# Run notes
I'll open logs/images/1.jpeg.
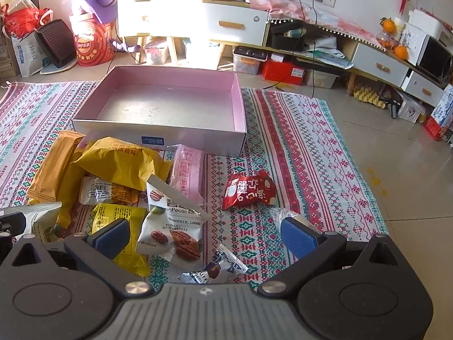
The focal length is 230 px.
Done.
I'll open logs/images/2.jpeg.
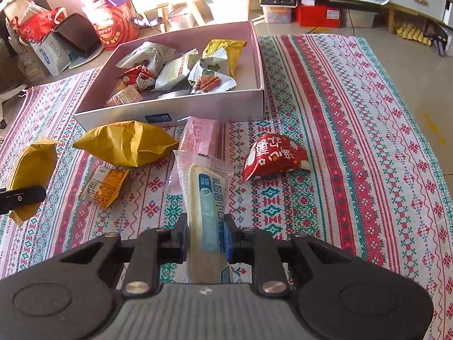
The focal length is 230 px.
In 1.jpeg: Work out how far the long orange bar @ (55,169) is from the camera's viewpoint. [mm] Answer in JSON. {"answer_mm": 230}
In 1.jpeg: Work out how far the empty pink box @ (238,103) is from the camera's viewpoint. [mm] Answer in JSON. {"answer_mm": 369}
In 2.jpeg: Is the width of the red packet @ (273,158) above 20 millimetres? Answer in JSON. {"answer": true}
